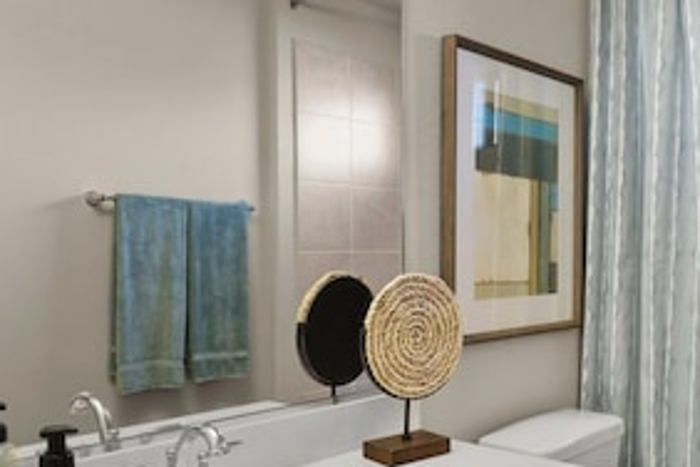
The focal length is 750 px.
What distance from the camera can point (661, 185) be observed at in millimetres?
1995

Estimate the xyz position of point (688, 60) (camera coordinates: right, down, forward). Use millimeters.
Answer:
(950, -485, 1964)

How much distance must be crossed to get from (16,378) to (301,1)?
0.85 m

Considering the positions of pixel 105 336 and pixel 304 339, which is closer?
pixel 105 336

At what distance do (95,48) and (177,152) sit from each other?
0.66 ft

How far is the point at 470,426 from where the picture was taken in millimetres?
1882

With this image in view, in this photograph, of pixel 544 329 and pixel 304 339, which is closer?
pixel 304 339

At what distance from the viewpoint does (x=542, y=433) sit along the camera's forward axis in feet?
6.13

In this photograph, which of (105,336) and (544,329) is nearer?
(105,336)

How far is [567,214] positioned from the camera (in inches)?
85.7

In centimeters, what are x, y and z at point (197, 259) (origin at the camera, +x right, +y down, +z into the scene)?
(-26, 5, 139)

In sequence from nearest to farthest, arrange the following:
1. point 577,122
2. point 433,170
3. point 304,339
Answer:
point 304,339
point 433,170
point 577,122

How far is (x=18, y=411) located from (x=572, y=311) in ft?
5.01

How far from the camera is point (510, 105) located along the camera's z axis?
1970 millimetres

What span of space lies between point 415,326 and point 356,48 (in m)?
0.61

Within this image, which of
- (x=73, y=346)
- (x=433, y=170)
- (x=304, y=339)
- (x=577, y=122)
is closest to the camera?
(x=73, y=346)

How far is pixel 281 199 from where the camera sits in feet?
4.90

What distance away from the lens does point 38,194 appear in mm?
1194

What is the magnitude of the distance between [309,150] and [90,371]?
58 centimetres

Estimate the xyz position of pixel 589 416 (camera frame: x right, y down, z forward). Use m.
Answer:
(0.68, 0.52, 2.02)

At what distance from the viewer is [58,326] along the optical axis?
1.22 metres

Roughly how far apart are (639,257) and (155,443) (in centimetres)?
143

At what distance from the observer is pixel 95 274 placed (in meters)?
1.25
